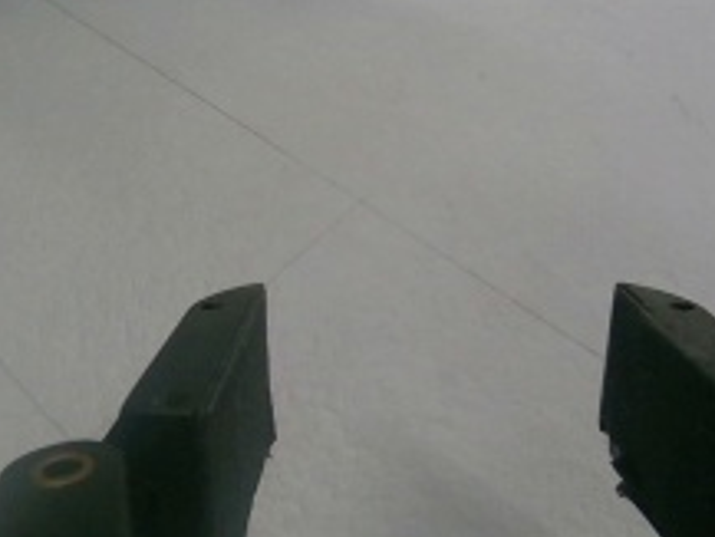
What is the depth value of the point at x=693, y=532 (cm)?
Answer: Roughly 7.9cm.
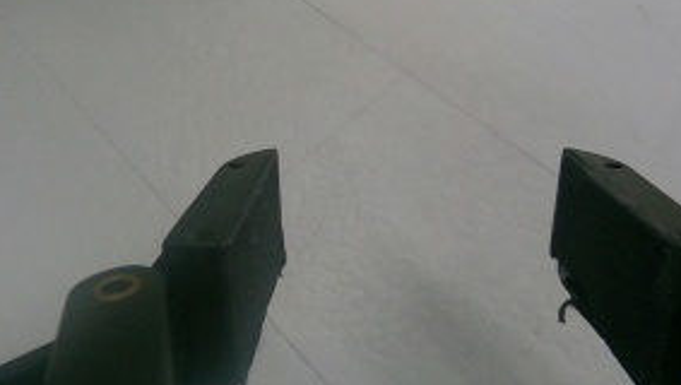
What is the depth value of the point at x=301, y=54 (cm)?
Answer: Roughly 19.6cm.
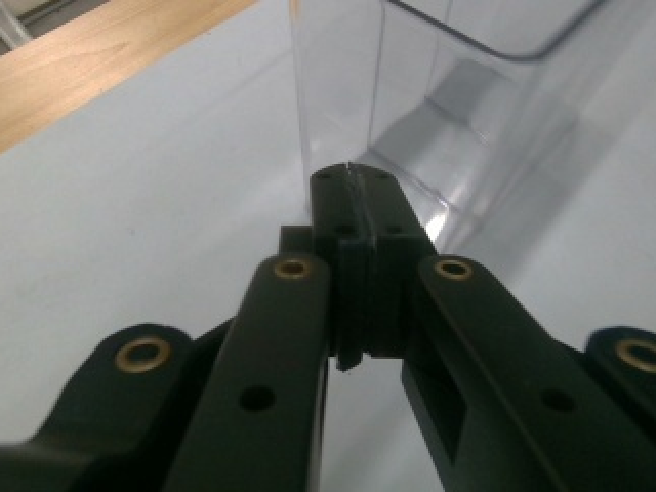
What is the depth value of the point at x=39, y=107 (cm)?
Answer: Roughly 24.0cm.
